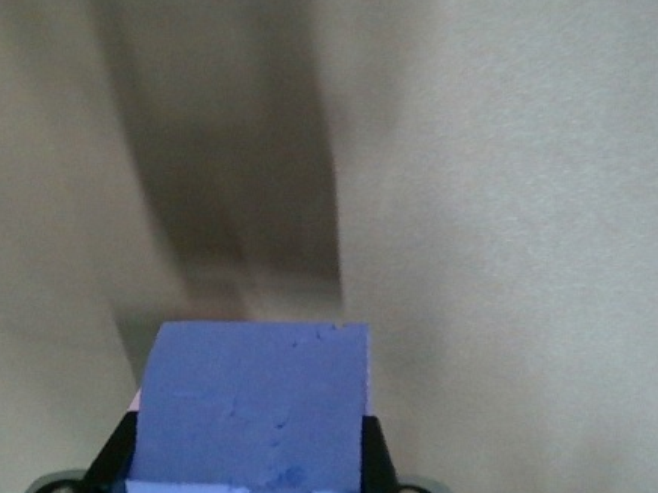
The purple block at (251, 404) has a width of 5.4 centimeters.
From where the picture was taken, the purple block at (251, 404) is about 14.0 centimeters away.
